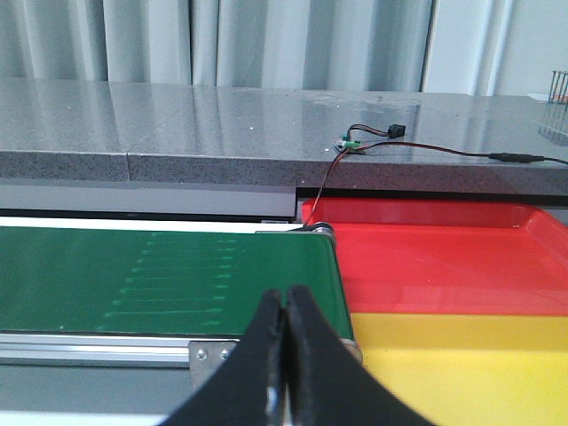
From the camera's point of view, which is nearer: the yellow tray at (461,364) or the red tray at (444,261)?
Closer: the yellow tray
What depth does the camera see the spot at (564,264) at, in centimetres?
About 50.8 centimetres.
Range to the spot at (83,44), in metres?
It's 1.080 metres away.
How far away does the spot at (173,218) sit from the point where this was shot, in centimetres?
About 61.7 centimetres from the camera.
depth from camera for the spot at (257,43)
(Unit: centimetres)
Depth: 111.1 centimetres.
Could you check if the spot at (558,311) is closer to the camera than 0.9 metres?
Yes
